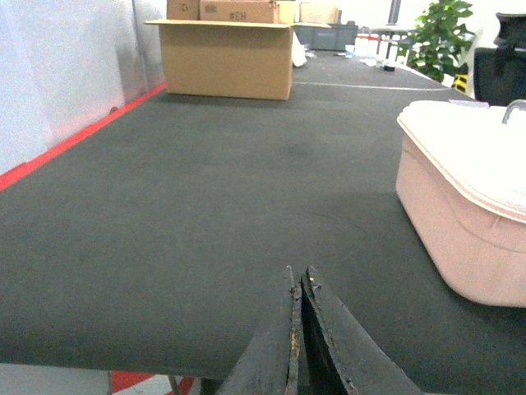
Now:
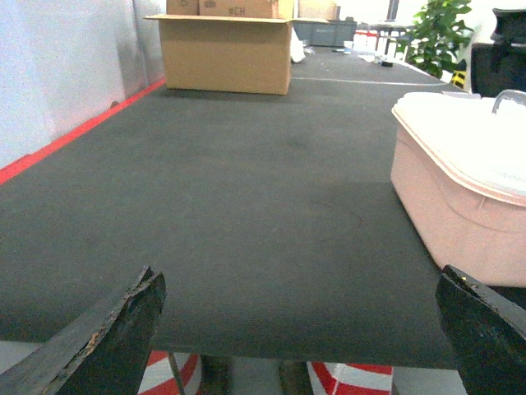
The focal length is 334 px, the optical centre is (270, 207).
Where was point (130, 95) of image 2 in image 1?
[129, 101]
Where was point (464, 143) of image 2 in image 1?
[476, 157]
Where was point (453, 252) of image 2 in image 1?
[463, 271]
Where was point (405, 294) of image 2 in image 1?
[413, 314]
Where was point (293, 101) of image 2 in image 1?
[295, 107]
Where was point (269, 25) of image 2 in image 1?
[270, 30]
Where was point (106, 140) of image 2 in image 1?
[104, 147]
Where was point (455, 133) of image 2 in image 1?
[466, 146]
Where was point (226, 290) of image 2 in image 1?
[225, 310]
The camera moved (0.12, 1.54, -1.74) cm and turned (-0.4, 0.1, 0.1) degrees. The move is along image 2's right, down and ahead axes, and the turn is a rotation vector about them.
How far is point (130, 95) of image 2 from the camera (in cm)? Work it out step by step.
In image 1: (129, 101)
Lens distortion: small
Without the rotation = (129, 101) rotated by (0.4, -0.1, -0.1) degrees = (128, 99)
Shift in y = 99 - 95 = 4 px, too small to triangulate
Estimated depth ≈ 115.4 cm
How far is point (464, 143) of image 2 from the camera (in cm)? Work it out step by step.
In image 1: (476, 157)
Lens distortion: small
Without the rotation = (476, 157) rotated by (0.4, -0.1, -0.1) degrees = (475, 154)
Shift in x = 475 - 464 = 11 px
Pixels from centre = 475 - 270 = 205 px
Depth = (focal length × move right - pixels from centre × move ahead) / shift = (334 × 0.12 - 205 × (-1.74)) / 11 = (40.08 - (-356.7)) / 11 = 396.78 / 11 = 36.1 cm
